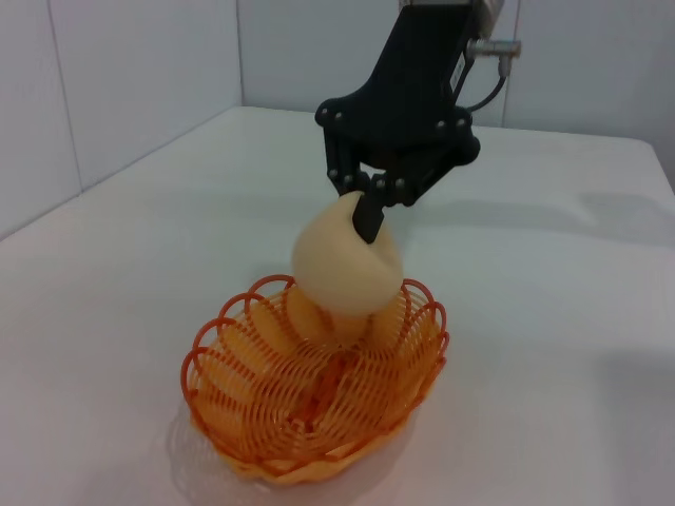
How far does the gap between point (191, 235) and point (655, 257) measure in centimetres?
41.1

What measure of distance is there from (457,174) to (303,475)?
0.51m

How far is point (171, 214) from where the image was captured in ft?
2.05

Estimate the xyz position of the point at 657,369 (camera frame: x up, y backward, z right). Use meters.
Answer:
(-0.074, -0.423, 0.213)

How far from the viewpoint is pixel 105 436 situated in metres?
0.36

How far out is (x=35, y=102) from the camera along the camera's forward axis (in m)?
0.58

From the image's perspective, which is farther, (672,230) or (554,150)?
(554,150)

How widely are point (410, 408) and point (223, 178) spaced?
1.514ft

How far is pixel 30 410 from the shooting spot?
0.38 m

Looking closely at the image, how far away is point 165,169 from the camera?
2.432 ft

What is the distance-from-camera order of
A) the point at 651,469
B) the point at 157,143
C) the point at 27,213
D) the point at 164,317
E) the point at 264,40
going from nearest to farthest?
the point at 651,469
the point at 164,317
the point at 27,213
the point at 157,143
the point at 264,40

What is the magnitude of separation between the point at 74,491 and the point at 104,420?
52mm

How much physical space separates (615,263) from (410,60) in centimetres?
29.3

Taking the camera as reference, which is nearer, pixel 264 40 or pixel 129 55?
pixel 129 55

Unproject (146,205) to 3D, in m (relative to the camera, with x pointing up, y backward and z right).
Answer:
(0.051, -0.645, -0.184)

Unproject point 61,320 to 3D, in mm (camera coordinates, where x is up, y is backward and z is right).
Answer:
(-46, -458, -190)

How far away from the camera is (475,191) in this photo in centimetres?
70.1

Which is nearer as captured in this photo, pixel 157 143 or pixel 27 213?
pixel 27 213

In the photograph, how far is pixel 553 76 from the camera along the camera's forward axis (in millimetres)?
883

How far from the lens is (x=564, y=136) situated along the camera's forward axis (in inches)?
35.00

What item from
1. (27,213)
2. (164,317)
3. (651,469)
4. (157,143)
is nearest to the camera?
(651,469)

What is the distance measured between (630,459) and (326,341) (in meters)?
0.18

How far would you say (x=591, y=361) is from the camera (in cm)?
42.9
